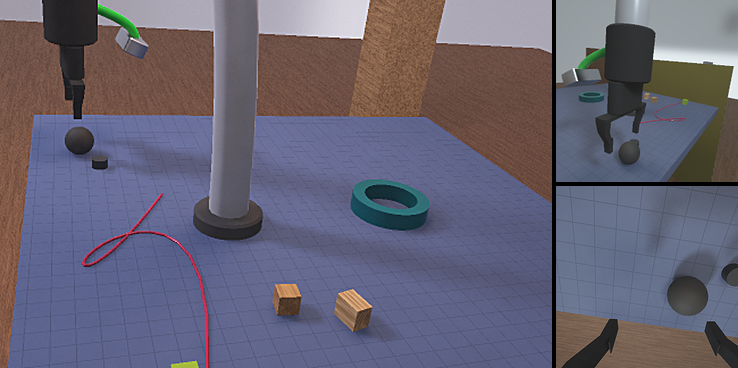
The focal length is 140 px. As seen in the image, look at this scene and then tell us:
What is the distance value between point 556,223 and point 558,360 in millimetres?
1756

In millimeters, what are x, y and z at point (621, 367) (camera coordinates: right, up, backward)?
(-261, -930, -1399)

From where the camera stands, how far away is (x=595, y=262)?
0.527 ft

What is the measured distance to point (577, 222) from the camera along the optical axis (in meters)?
0.143

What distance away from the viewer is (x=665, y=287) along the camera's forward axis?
0.169 meters

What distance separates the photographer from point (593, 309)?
190 millimetres

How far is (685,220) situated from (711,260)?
0.174 ft

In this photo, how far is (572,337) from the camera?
1.248m

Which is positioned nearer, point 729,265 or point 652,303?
point 729,265

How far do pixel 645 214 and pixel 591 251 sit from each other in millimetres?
73

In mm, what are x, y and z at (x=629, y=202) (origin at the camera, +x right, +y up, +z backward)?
(-17, 72, -132)

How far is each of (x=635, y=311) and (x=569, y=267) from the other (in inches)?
3.92

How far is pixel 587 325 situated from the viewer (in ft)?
3.859

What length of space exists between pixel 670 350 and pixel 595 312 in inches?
49.61

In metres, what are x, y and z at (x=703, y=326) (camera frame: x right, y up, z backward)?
(0.080, -0.070, -0.191)

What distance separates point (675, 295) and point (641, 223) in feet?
0.266

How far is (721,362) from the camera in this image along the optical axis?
50.44 inches

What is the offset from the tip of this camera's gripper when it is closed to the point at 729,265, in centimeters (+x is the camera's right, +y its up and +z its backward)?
(7.9, 5.3, -3.6)

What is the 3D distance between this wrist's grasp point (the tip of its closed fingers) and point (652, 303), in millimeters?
67

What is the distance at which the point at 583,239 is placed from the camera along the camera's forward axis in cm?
15.0

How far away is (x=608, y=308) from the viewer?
0.188 meters
